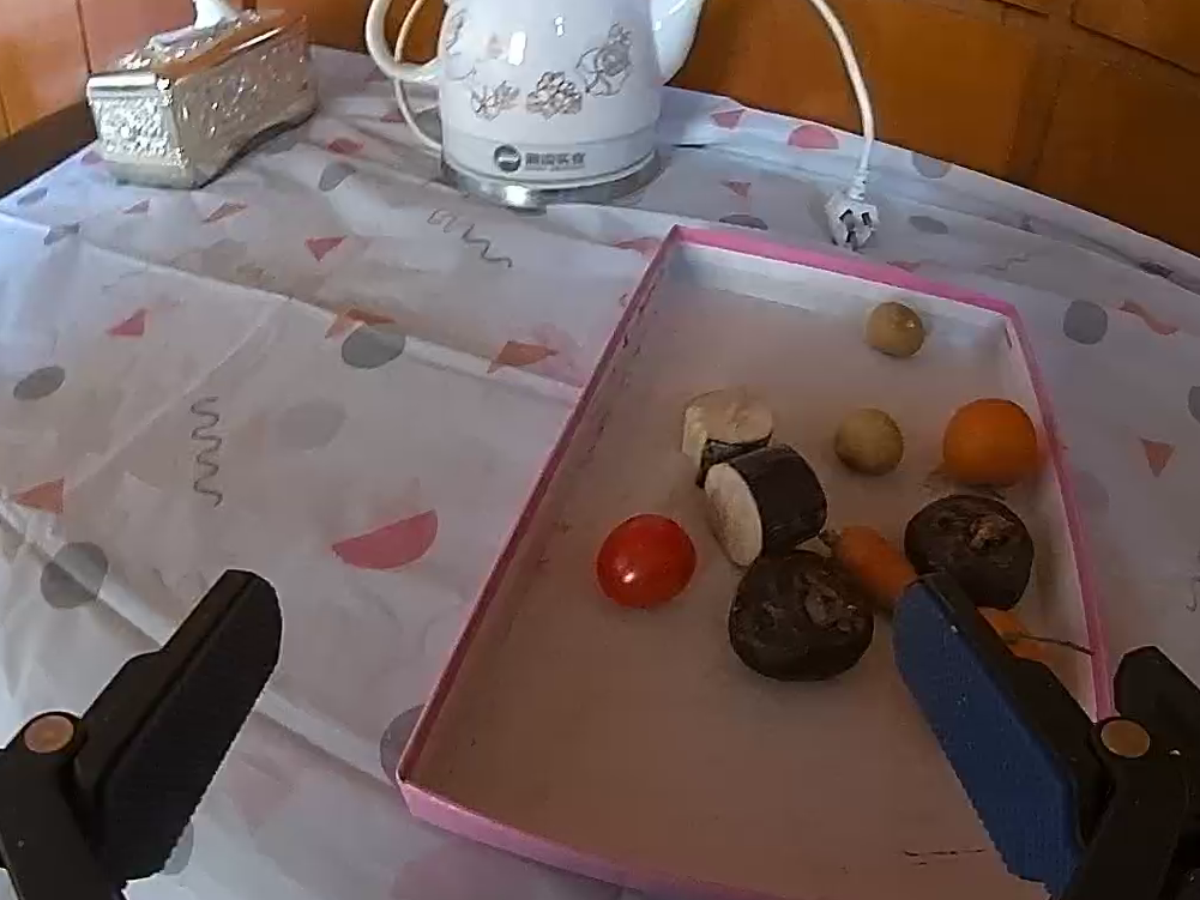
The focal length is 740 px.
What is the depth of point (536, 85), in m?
0.415
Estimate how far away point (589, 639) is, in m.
0.215
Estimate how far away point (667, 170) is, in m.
0.510
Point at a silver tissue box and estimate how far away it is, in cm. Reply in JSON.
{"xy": [181, 104], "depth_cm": 45.3}
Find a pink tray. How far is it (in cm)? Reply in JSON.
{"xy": [588, 737], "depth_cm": 18.8}
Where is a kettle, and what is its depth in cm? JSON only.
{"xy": [554, 61], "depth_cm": 40.9}
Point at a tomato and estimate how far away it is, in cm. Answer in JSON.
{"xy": [647, 559], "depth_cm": 21.7}
